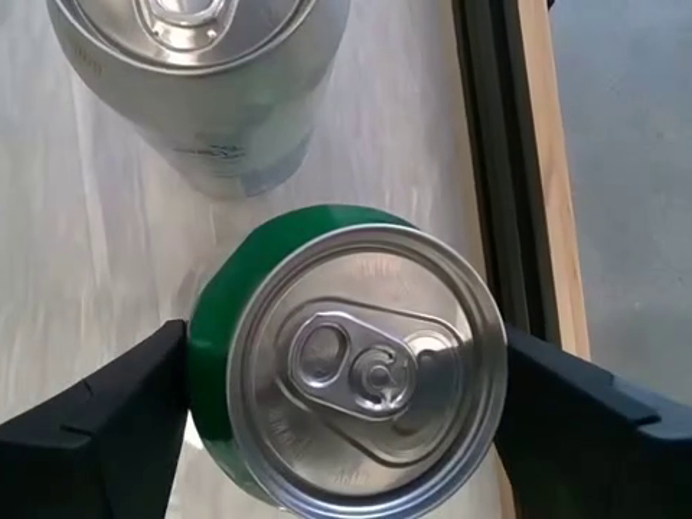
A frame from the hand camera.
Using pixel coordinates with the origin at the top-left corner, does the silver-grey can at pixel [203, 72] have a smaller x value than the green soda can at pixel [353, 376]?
Yes.
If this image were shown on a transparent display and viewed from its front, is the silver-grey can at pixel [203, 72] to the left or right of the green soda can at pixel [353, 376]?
Left.
